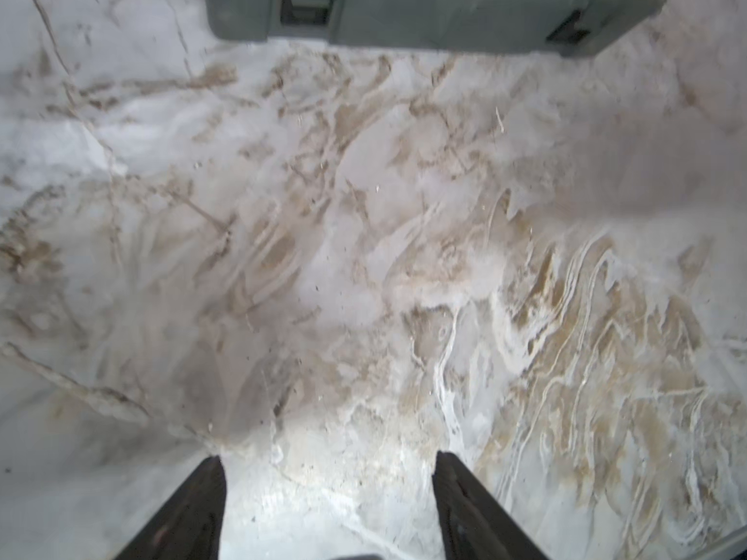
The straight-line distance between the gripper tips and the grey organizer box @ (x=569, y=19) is 28.3 centimetres.
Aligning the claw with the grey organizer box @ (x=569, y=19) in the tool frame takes 15.2 centimetres to the right and 13.7 centimetres up.
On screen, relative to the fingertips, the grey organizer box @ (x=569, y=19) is higher.
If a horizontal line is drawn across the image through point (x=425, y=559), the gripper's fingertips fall above it.
